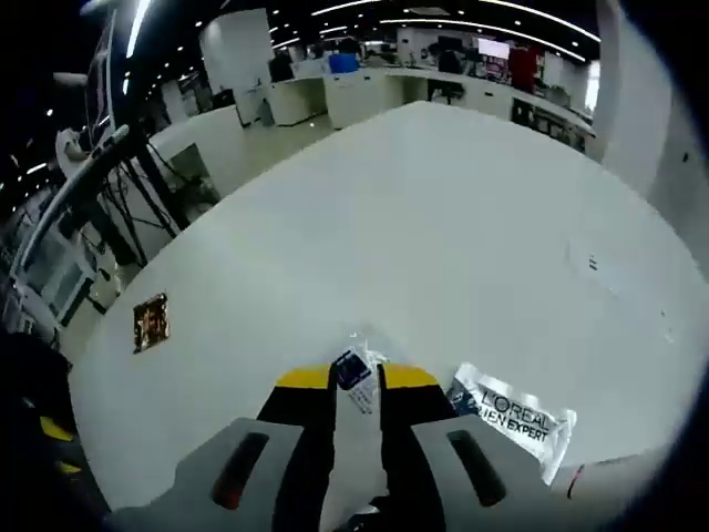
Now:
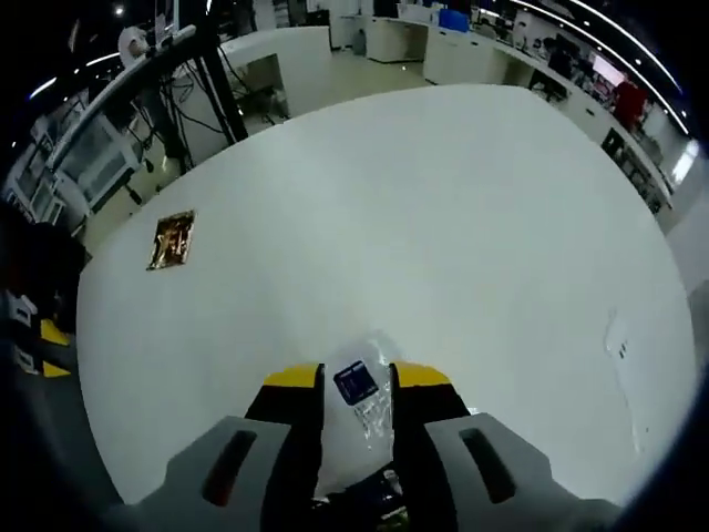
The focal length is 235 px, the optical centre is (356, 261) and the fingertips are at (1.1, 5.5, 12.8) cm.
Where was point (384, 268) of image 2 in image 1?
[349, 283]
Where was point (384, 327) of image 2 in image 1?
[368, 321]
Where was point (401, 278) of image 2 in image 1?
[366, 284]
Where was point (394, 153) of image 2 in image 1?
[325, 199]
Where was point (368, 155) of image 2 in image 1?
[303, 208]
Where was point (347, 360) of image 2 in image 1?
[339, 352]
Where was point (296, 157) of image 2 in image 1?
[243, 227]
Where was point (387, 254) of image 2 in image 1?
[347, 273]
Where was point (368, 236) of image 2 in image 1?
[326, 266]
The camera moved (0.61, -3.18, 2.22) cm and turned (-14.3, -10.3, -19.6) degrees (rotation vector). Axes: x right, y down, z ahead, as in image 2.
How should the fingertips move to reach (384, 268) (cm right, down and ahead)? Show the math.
In image 1: (349, 283)
Lens distortion: small
Corrected for the turn = (349, 283) rotated by (14.3, 10.3, 19.6) degrees = (394, 229)
Shift in y = 229 - 268 = -39 px
Pixels from centre = 229 - 261 = -32 px
Depth = (focal length * move down - pixels from centre * move ahead) / shift = (235 * (-3.18) - (-32) * 2.22) / (-39) = (-747.3 - (-71.04)) / (-39) = -676.26 / (-39) = 17.3 cm
Right of the camera = (x - centre x) * depth / focal length = (384 - 356) * 17.3 / 235 = 2.1 cm
Down from the camera = (y - centre y) * depth / focal length = (268 - 261) * 17.3 / 235 = 0.5 cm
From the fingertips = (right, down, depth) - fingertips = (2.1, 0.5, 17.3) - (1.1, 5.5, 12.8) = (1.0, -5.0, 4.5) cm
Is that point where the fingertips would close? no
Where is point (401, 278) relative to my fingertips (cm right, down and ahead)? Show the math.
In image 1: (366, 284)
Lens distortion: small
Corrected for the turn = (366, 284) rotated by (14.3, 10.3, 19.6) degrees = (410, 235)
Shift in y = 235 - 278 = -43 px
Pixels from centre = 235 - 261 = -26 px
Depth = (focal length * move down - pixels from centre * move ahead) / shift = (235 * (-3.18) - (-26) * 2.22) / (-43) = (-747.3 - (-57.72)) / (-43) = -689.58 / (-43) = 16.0 cm
Right of the camera = (x - centre x) * depth / focal length = (401 - 356) * 16.0 / 235 = 3.1 cm
Down from the camera = (y - centre y) * depth / focal length = (278 - 261) * 16.0 / 235 = 1.2 cm
From the fingertips = (right, down, depth) - fingertips = (3.1, 1.2, 16.0) - (1.1, 5.5, 12.8) = (2.0, -4.3, 3.2) cm
Is that point where the fingertips would close? no
